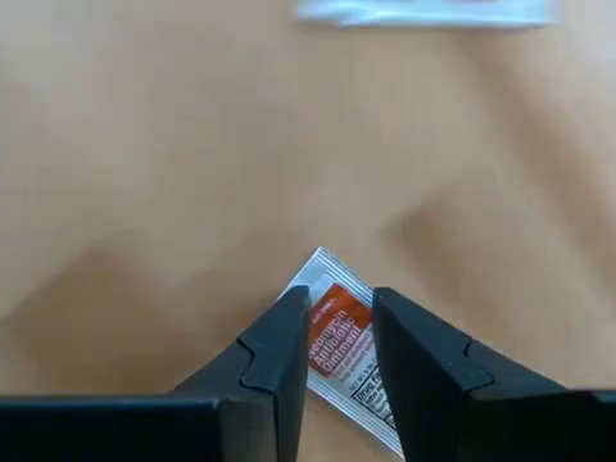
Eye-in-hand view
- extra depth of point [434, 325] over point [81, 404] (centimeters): 4.6
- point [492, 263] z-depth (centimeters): 10.2
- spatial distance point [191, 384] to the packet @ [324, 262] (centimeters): 4.3
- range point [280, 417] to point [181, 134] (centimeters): 5.6
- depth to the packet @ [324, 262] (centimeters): 9.5
